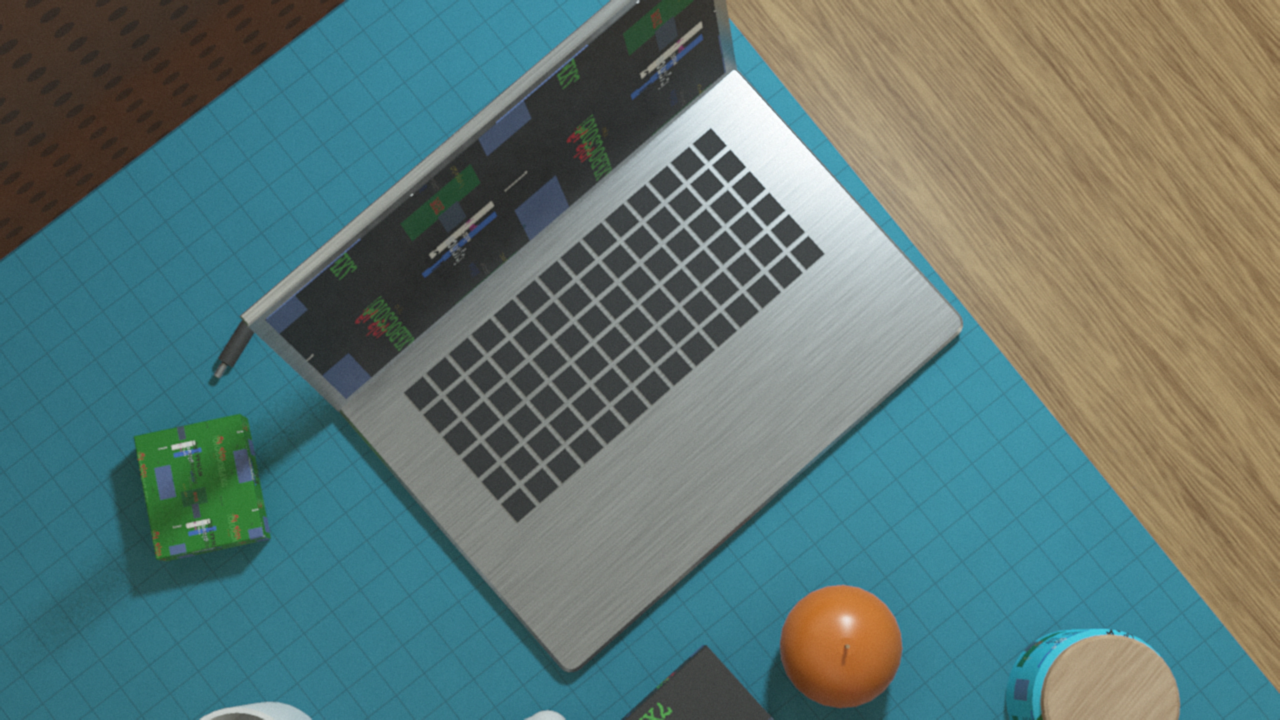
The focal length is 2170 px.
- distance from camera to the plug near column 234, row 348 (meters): 1.4
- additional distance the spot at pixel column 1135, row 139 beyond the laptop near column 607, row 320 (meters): 0.8
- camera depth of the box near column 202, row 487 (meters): 1.4
